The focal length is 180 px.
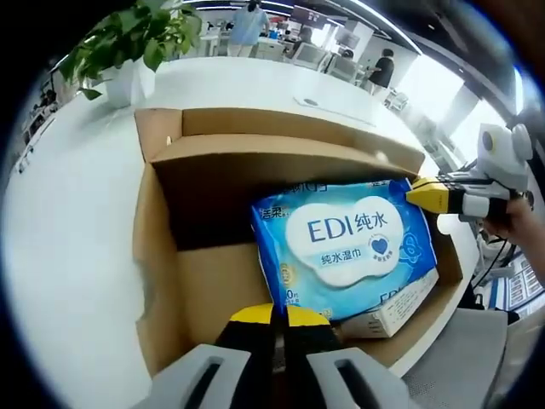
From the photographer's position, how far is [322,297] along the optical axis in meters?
0.120

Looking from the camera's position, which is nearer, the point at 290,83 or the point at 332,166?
the point at 332,166

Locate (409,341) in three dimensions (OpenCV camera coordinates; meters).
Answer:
(0.095, 0.088, 0.085)

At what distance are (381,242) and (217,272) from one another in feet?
0.482

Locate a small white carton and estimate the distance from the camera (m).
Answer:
(396, 307), 0.113 m

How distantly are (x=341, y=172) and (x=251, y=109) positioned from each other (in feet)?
0.530

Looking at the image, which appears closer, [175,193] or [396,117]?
[175,193]

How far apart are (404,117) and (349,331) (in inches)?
189.83

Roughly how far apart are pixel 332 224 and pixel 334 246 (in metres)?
0.018

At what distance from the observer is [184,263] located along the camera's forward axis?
0.144 metres

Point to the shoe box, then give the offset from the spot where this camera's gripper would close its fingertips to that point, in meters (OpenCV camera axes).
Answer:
(162, 256), offset (-0.072, -0.029, -0.030)

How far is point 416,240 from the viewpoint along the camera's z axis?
13.8 cm

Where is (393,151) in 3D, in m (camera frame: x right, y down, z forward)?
(0.177, -0.112, 0.225)

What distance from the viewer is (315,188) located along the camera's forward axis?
150mm

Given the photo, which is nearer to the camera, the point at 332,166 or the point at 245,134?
the point at 332,166

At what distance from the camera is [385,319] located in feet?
0.346

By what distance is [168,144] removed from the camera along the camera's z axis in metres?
0.136

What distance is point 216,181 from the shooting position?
11.8 centimetres

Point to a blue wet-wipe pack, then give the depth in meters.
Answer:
(345, 247), 0.134 meters

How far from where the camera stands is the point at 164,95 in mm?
279

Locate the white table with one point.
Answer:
(68, 221)
